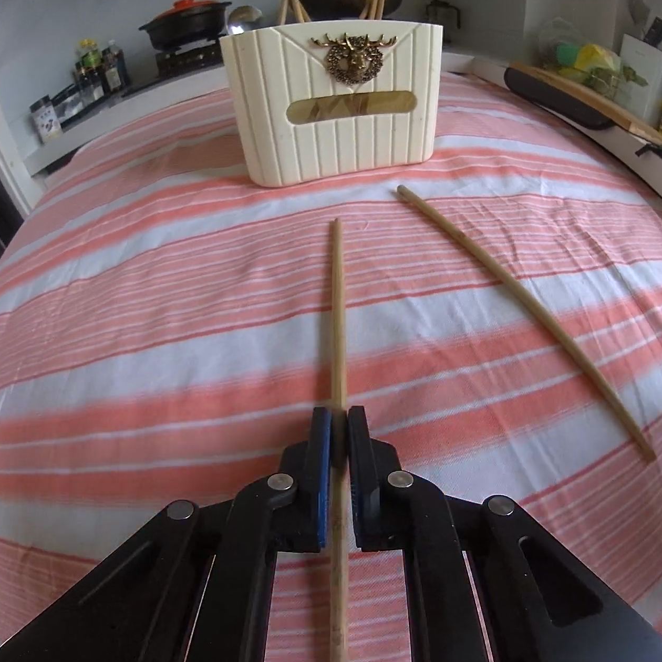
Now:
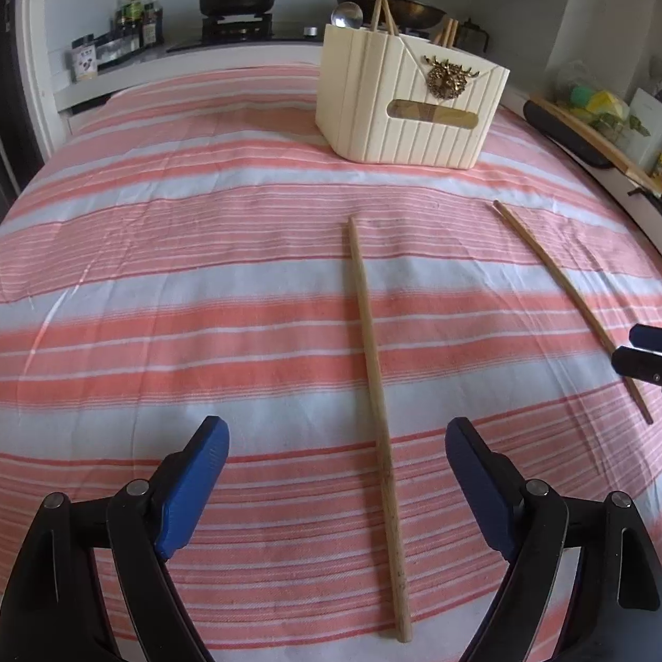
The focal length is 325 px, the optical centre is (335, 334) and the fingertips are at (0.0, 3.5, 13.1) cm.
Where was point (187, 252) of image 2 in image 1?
[85, 344]
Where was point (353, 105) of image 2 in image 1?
[248, 122]
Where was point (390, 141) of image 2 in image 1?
[305, 153]
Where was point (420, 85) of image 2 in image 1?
[320, 75]
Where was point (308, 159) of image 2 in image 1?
[219, 199]
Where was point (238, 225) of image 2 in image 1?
[128, 305]
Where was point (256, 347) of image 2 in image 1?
[127, 454]
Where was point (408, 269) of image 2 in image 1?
[300, 335]
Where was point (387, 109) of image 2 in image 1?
[289, 115]
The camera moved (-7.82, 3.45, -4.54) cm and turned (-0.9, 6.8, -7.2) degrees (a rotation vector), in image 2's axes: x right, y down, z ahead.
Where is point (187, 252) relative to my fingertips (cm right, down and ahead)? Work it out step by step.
Same point in image 1: (85, 344)
Lens distortion: too large to triangulate
Estimated depth ≈ 18.1 cm
Right of the camera ≈ -9.1 cm
Down from the camera ≈ -5.1 cm
Offset = (right, down, depth) − fingertips = (-9.1, -5.1, 18.1) − (0.0, 3.5, 13.1) = (-9.1, -8.6, 5.0) cm
Between the fingers? no
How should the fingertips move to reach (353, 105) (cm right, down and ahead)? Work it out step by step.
Same point in image 1: (248, 122)
Lens distortion: too large to triangulate
Estimated depth ≈ 22.2 cm
Right of the camera ≈ 1.6 cm
Down from the camera ≈ -19.1 cm
Offset = (right, down, depth) − fingertips = (1.6, -19.1, 22.2) − (0.0, 3.5, 13.1) = (1.6, -22.6, 9.1) cm
Between the fingers? no
